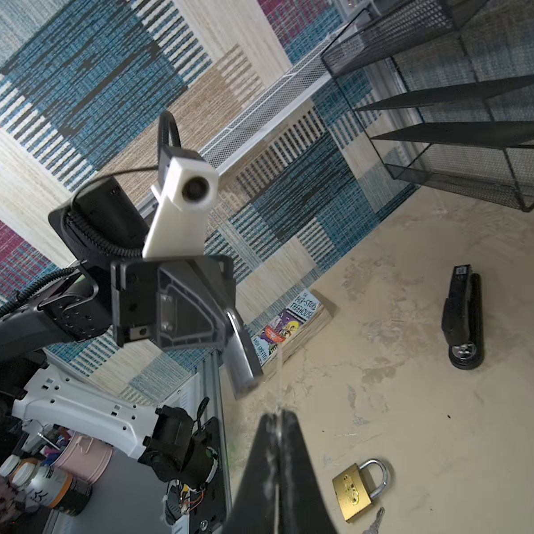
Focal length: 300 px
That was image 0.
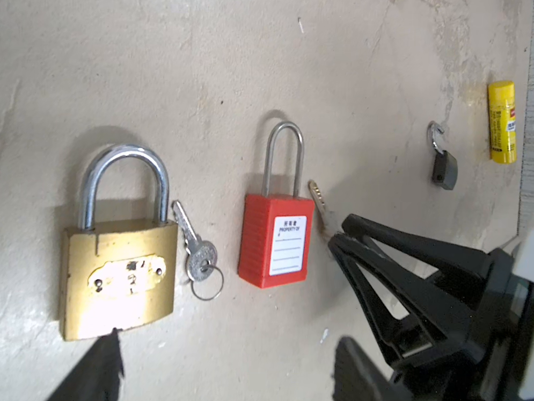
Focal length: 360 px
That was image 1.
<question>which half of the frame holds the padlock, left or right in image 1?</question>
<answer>Left</answer>
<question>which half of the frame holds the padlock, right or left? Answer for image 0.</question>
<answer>Right</answer>
